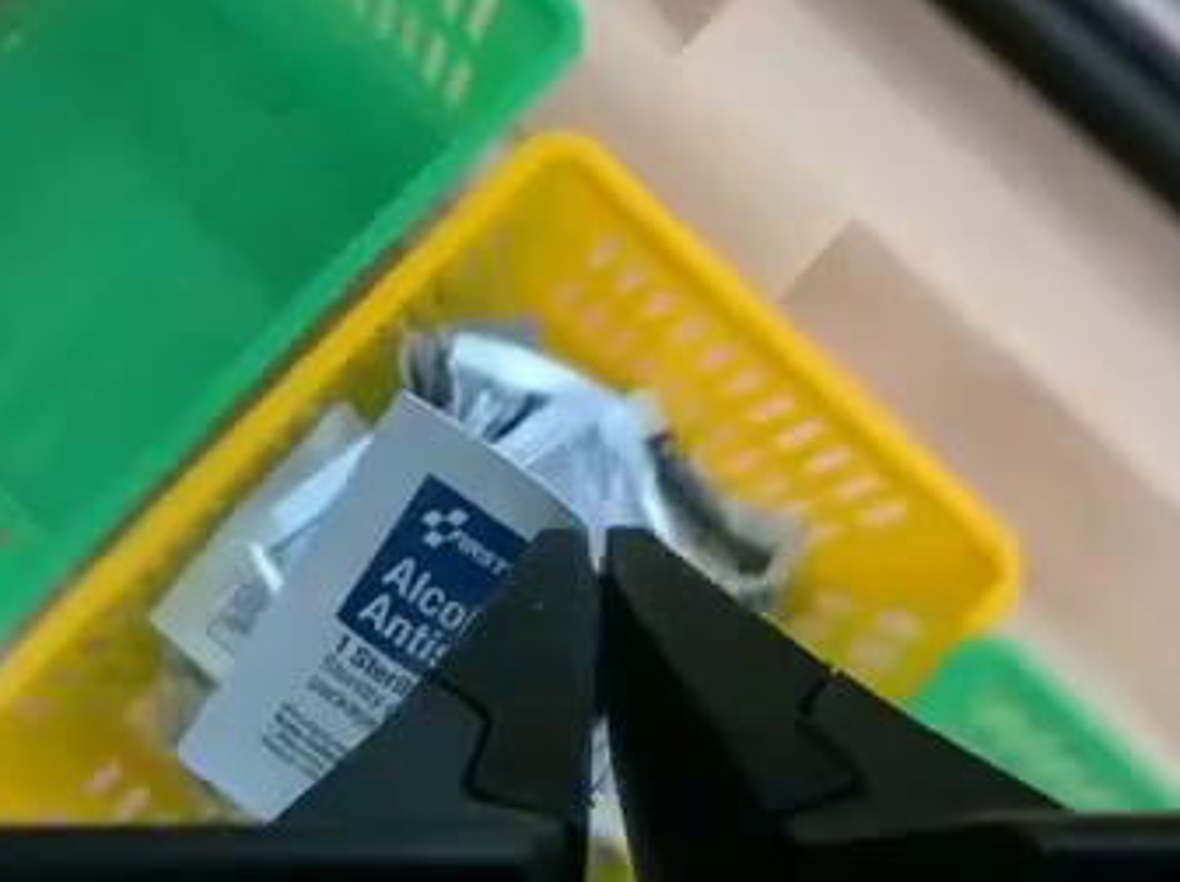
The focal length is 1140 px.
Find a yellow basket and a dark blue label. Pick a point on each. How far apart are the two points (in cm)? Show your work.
Yellow basket: pixel (558, 246), depth ≈ 21.9 cm
Dark blue label: pixel (449, 554), depth ≈ 13.2 cm
Gap across the image ≈ 5.0 cm
Depth gap = 21.9 − 13.2 = 8.7 cm
Distance = √(gap across the image² + depth gap²) = √(5.0² + 8.7²) = 10.0 cm
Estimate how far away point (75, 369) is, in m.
0.24
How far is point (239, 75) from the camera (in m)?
0.25
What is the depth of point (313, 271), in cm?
24.7
